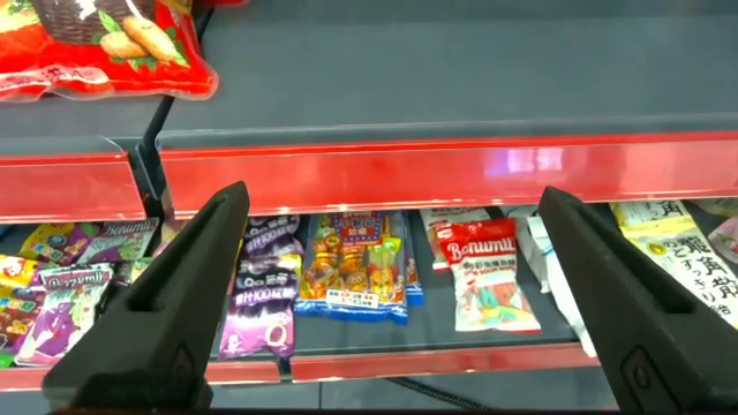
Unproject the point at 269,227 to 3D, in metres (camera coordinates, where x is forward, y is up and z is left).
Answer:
(0.609, -0.021, 0.156)

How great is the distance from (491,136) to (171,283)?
165 millimetres

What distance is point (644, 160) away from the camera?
0.200m

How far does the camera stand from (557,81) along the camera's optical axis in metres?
0.222

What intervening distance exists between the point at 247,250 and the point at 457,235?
0.322m

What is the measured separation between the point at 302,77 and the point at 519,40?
146mm

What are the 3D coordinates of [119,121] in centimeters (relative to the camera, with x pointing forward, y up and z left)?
(20.5, 5.0, 13.4)

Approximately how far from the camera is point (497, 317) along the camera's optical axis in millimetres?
514

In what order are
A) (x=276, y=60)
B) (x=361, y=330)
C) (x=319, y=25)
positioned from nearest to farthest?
(x=276, y=60) < (x=319, y=25) < (x=361, y=330)

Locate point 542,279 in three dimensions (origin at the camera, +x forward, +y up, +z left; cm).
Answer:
(54.4, -9.3, -25.0)

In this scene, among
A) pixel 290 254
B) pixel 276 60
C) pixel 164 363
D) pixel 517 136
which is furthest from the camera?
pixel 290 254

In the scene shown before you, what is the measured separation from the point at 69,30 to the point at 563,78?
0.278 meters

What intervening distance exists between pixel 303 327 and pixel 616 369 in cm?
46.5

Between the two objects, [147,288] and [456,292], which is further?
[456,292]

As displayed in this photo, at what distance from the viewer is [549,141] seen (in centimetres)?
19.6

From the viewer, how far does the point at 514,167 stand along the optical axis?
200mm

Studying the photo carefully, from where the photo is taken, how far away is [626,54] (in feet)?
0.785

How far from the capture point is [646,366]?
0.263 feet

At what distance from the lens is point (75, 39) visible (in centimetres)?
21.1

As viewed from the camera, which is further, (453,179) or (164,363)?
(453,179)

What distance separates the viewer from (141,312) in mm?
77

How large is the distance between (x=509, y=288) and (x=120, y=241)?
0.594m
